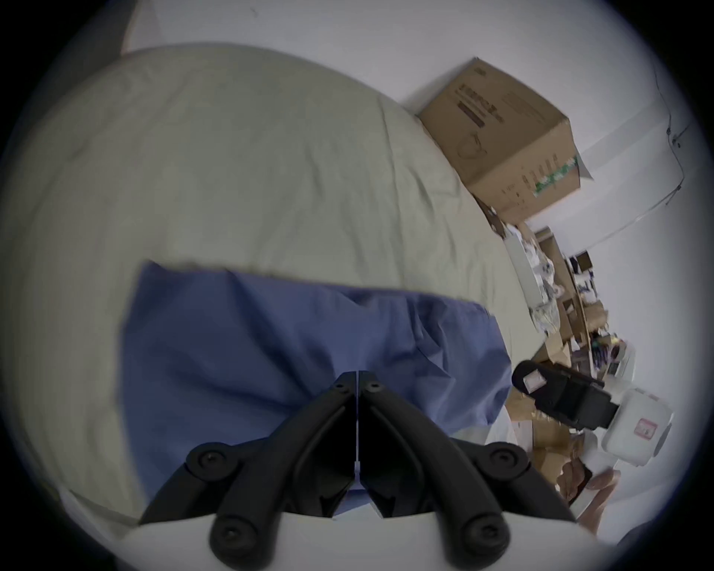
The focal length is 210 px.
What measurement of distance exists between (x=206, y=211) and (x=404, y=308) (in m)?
0.203

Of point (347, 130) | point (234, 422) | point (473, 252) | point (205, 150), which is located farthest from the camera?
point (473, 252)

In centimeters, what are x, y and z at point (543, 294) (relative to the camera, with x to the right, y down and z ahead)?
(74.2, 3.0, 62.9)

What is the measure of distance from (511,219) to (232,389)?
1.180 metres

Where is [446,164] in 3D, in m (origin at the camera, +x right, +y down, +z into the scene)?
(0.306, -0.419, 0.611)

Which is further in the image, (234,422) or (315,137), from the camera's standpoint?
(315,137)

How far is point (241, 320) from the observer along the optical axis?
0.407 feet

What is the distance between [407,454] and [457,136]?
0.985 m

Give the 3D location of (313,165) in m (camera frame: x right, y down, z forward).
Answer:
(-0.054, -0.148, 0.230)

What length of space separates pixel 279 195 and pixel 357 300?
127 millimetres

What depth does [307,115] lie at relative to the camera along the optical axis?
27.7 cm

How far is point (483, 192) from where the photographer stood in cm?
65.6

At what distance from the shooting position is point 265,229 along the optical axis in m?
0.165

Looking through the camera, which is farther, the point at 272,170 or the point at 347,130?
the point at 347,130

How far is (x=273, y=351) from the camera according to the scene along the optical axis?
0.130m

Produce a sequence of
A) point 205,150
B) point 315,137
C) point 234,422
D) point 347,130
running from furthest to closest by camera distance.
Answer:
point 347,130, point 315,137, point 205,150, point 234,422

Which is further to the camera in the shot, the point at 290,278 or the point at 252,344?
the point at 290,278

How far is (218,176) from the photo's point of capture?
155mm

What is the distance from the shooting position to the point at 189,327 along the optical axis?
10.2 cm

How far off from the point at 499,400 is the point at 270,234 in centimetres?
34.0

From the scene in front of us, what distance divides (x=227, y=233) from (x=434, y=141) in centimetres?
92.8

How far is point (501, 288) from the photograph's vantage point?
17.46 inches

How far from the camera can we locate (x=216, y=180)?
153mm
